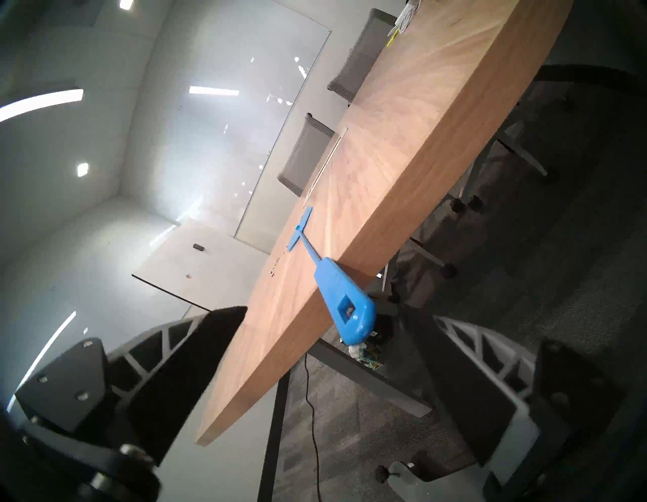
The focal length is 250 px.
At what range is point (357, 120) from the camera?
1.602ft

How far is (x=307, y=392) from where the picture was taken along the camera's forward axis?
6.375 feet

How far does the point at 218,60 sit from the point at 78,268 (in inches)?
106.85

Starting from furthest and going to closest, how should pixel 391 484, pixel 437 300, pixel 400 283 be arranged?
pixel 400 283
pixel 437 300
pixel 391 484

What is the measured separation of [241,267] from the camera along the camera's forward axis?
299.8 cm

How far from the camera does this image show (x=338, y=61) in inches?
95.99

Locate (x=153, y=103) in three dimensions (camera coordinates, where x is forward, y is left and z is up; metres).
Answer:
(2.697, 2.081, 1.755)

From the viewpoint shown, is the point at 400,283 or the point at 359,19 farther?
the point at 359,19

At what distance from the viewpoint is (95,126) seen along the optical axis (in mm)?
2194

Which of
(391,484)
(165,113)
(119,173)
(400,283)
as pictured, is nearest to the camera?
(391,484)

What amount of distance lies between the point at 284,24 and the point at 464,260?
2.893 m

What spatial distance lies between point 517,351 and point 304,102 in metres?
3.089

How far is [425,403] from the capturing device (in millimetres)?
846

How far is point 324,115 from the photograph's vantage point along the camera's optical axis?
2725 mm

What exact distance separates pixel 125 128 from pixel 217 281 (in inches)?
92.94

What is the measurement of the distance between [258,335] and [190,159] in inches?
131.61

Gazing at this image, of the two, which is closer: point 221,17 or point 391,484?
point 391,484

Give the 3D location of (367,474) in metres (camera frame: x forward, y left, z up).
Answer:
(0.937, -0.211, -1.034)

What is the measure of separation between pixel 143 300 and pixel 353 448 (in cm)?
237.3

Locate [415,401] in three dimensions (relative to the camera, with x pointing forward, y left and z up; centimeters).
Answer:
(83.9, -35.3, -58.2)

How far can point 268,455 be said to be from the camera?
179.9 cm

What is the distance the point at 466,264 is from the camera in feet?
3.299

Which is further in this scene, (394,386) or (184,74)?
(184,74)
